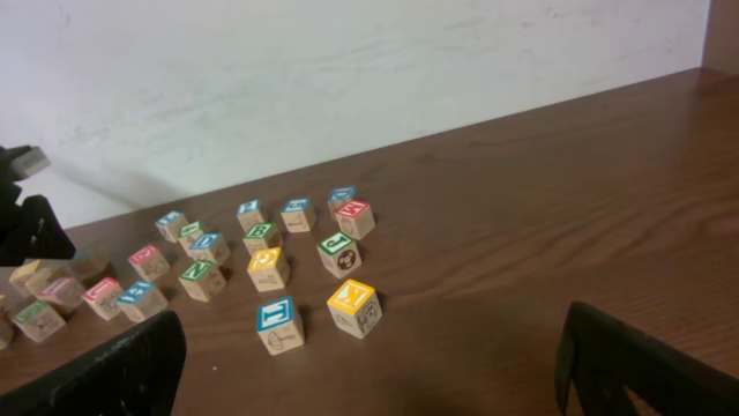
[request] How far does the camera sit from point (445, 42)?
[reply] 557 millimeters.
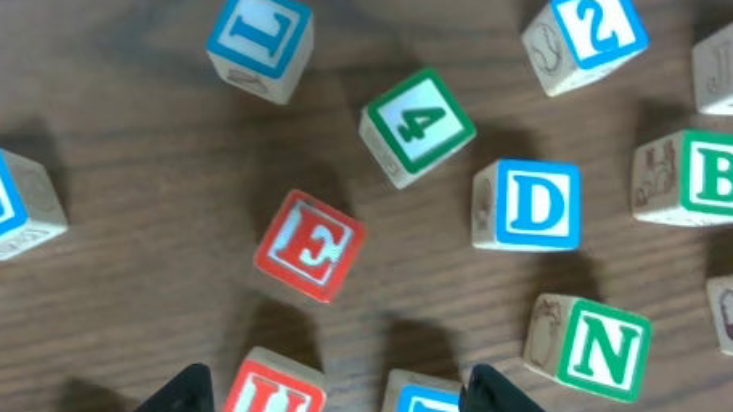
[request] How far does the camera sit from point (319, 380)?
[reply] 184 millimeters.
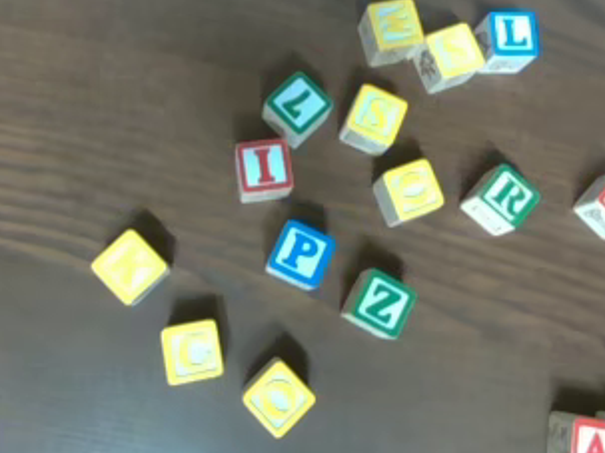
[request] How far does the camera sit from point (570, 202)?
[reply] 423 millimeters.
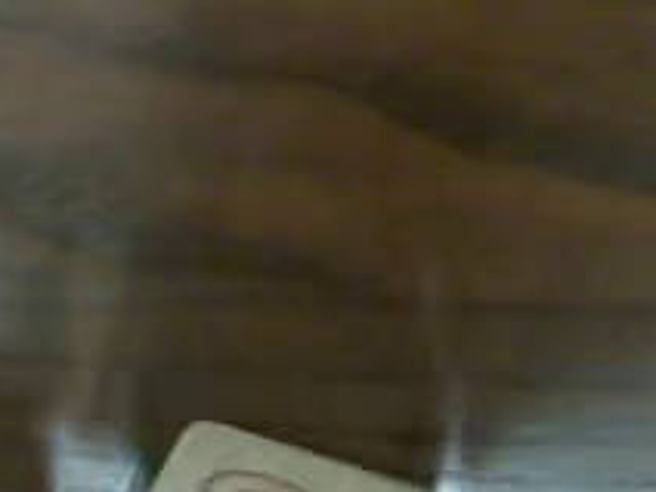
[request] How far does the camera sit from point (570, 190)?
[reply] 104 millimeters.
